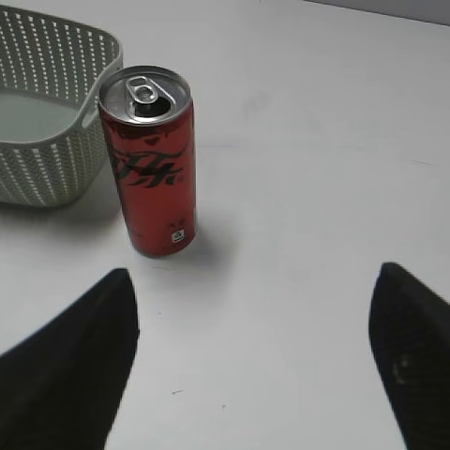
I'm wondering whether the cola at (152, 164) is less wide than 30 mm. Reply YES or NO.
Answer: NO
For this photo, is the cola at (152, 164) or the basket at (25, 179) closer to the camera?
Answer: the cola
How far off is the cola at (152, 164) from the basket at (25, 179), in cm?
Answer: 11.7 cm
